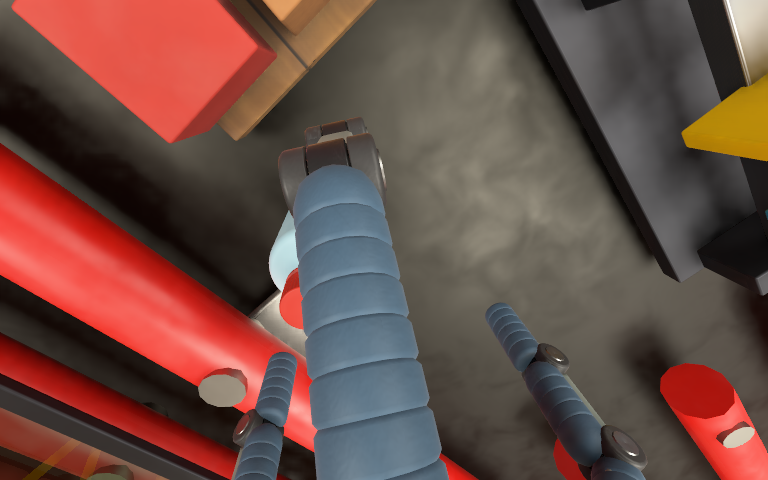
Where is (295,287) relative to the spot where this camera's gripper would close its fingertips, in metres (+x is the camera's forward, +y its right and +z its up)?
(-0.005, -0.042, -0.001)

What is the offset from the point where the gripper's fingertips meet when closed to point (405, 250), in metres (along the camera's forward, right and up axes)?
(0.164, 0.025, 0.013)

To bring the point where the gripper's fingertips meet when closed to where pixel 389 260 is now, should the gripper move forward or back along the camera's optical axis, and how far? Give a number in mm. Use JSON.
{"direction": "back", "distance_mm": 124}

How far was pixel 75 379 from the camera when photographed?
0.985 feet

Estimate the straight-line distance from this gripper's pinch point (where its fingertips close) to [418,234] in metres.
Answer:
0.17

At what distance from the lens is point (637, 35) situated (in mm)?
245

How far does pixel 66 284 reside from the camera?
218mm

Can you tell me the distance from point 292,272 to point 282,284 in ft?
0.07

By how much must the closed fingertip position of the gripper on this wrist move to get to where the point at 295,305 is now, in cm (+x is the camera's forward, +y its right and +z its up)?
(-0.2, -4.3, -1.1)

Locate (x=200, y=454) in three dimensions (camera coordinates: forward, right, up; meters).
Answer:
(0.339, -0.186, -0.217)

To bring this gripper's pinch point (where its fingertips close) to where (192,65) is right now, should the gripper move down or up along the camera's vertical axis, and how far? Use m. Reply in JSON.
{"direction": "up", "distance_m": 0.114}

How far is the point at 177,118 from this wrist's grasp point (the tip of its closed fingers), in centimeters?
14.3

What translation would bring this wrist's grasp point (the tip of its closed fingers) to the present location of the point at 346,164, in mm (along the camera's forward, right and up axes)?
(-116, -4, 36)

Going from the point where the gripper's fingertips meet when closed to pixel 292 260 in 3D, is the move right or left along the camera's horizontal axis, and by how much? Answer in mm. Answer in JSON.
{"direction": "left", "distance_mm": 51}

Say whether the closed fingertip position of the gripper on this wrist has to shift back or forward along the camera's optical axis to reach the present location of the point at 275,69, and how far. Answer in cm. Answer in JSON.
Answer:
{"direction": "forward", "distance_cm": 5.7}

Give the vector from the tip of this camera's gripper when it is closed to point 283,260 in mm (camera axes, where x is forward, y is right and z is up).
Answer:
(25, -57, 11)

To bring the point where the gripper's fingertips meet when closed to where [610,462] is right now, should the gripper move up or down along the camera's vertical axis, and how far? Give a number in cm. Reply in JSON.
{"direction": "down", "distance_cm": 5.0}

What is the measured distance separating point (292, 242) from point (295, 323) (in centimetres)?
4.9

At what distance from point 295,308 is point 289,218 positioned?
79mm

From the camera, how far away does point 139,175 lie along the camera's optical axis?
28.1 centimetres
